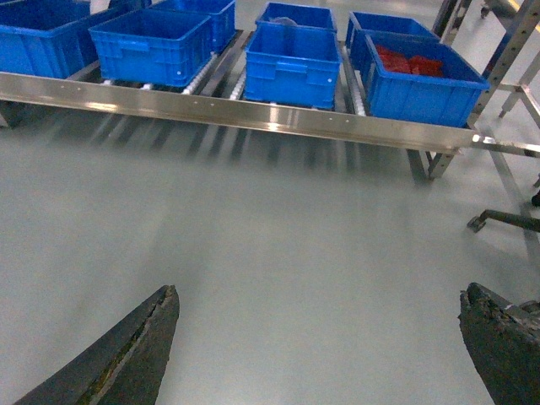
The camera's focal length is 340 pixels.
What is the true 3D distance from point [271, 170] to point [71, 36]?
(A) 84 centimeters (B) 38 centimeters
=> A
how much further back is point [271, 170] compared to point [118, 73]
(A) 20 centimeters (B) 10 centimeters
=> A
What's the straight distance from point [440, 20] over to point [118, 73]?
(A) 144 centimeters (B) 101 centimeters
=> A
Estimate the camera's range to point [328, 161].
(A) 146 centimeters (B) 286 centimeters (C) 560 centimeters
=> A
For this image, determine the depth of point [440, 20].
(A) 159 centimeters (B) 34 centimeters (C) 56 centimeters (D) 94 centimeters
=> A
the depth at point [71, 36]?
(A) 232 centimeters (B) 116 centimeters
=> B
